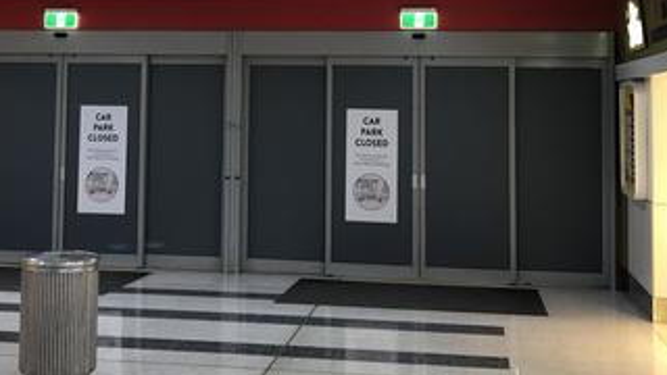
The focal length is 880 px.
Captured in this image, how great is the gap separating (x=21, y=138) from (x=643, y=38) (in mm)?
6646

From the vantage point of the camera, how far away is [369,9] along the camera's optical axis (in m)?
9.56

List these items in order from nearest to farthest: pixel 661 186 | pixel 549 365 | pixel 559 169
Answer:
pixel 549 365
pixel 661 186
pixel 559 169

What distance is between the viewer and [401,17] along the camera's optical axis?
30.8ft

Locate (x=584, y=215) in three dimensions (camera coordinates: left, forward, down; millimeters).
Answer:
(-2569, 9390, 277)

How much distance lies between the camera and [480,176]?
374 inches

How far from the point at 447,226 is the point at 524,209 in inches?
31.9

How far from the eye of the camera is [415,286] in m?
9.27

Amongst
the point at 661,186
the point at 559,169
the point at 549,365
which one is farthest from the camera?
the point at 559,169

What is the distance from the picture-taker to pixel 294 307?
7981 millimetres

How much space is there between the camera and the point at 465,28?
9456mm

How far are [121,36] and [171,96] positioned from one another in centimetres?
89

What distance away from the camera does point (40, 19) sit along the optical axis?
387 inches

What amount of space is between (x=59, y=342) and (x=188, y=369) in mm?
971

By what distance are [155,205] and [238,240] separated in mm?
1041

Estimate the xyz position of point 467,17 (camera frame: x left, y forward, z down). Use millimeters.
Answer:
(-1423, 9450, -1813)

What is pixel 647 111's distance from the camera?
7832mm

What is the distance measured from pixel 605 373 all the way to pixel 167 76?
580 cm

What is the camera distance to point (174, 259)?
32.3ft

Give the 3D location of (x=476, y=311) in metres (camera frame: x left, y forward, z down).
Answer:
(-1.25, 8.03, 1.09)

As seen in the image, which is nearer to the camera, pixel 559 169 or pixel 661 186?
pixel 661 186

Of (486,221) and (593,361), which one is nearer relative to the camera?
(593,361)

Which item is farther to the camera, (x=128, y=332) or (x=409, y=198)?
(x=409, y=198)
